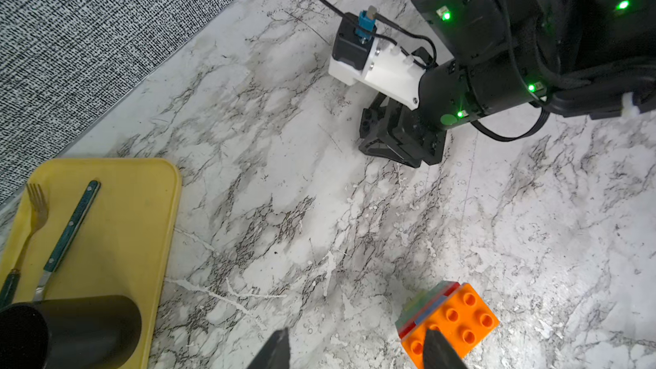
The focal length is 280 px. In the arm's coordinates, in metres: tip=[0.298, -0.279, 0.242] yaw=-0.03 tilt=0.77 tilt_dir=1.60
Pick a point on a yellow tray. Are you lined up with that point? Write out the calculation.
Yellow tray: at (116, 259)
Spot straight below the gripper: (363, 297)
Offset right in the image ≈ -0.297 m
Offset up in the image ≈ 0.040 m
Image right, in the arm's axes = (cos(yaw), sin(yaw)) = (cos(-0.03), sin(-0.03)) = (1.000, -0.030)
Image up, in the arm's axes = (-sin(yaw), cos(yaw)) = (0.030, 1.000)
Move = offset right × image right + offset up × image up = -0.297 × (1.000, -0.030) + 0.040 × (0.030, 1.000) = (-0.296, 0.049) m
Target = tip + move = (0.298, -0.279) + (-0.296, 0.049) = (0.002, -0.230) m
Distance to move = √((-0.296)² + 0.049²) = 0.300 m
Lined up (within 0.02 m)? 0.300 ≥ 0.02, so no
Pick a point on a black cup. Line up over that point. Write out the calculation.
Black cup: at (49, 344)
Spot straight below the gripper: (363, 297)
Offset right in the image ≈ -0.268 m
Offset up in the image ≈ -0.031 m
Image right, in the arm's axes = (cos(yaw), sin(yaw)) = (cos(-0.03), sin(-0.03)) = (1.000, -0.030)
Image up, in the arm's axes = (-sin(yaw), cos(yaw)) = (0.030, 1.000)
Move = offset right × image right + offset up × image up = -0.268 × (1.000, -0.030) + (-0.031) × (0.030, 1.000) = (-0.269, -0.023) m
Target = tip + move = (0.298, -0.279) + (-0.269, -0.023) = (0.029, -0.302) m
Distance to move = √((-0.269)² + (-0.023)²) = 0.270 m
Lined up already (within 0.02 m)? 0.270 ≥ 0.02, so no
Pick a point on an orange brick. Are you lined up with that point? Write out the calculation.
Orange brick: at (463, 318)
Spot straight below the gripper: (363, 297)
Offset right in the image ≈ 0.071 m
Offset up in the image ≈ -0.005 m
Image right, in the arm's axes = (cos(yaw), sin(yaw)) = (cos(-0.03), sin(-0.03)) = (1.000, -0.030)
Image up, in the arm's axes = (-sin(yaw), cos(yaw)) = (0.030, 1.000)
Move = offset right × image right + offset up × image up = 0.071 × (1.000, -0.030) + (-0.005) × (0.030, 1.000) = (0.071, -0.007) m
Target = tip + move = (0.298, -0.279) + (0.071, -0.007) = (0.369, -0.286) m
Distance to move = √(0.071² + (-0.007)²) = 0.071 m
Lined up (within 0.02 m)? 0.071 ≥ 0.02, so no
